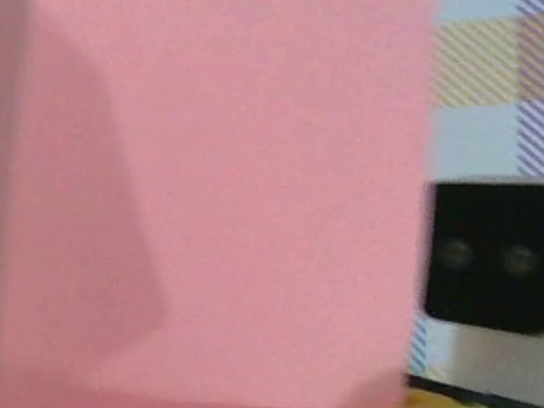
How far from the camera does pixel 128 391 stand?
0.114 meters

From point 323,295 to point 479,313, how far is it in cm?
7.9

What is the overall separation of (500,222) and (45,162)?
0.133 metres

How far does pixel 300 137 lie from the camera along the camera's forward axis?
0.138 m

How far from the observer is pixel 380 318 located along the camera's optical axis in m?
0.150

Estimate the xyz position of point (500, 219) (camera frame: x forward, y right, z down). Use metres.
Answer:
(0.200, 0.061, 0.005)

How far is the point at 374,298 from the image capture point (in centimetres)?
15.0

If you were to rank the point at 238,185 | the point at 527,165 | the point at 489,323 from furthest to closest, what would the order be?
the point at 527,165 → the point at 489,323 → the point at 238,185

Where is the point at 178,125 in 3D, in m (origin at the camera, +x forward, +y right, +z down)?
(0.122, -0.016, -0.013)

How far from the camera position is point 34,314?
0.106 m

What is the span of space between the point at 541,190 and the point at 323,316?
8.3 cm

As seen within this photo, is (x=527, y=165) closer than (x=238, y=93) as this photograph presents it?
No

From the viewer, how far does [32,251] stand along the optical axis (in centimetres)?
10.7

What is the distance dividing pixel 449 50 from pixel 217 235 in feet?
2.231

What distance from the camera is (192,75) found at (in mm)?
125

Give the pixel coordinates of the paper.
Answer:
(116, 274)

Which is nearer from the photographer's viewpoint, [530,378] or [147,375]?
[147,375]

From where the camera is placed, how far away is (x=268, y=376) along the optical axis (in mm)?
132
